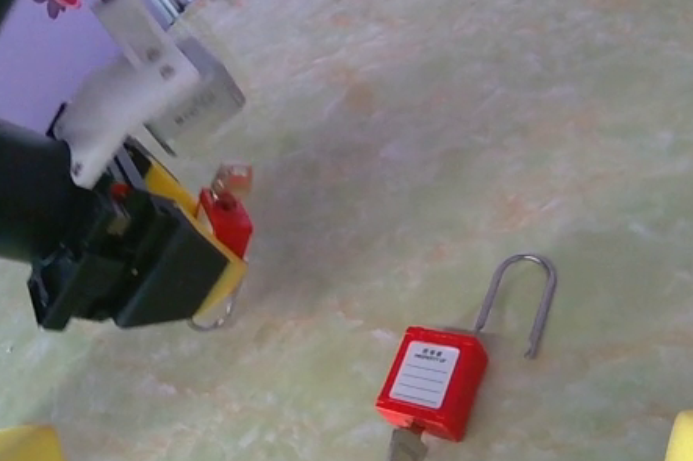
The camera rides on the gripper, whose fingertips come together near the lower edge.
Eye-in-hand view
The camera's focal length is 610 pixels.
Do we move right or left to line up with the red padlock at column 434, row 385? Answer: right
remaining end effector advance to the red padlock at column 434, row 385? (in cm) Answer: 15.1
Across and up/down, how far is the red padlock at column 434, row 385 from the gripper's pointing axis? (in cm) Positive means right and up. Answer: [3.5, -11.7]
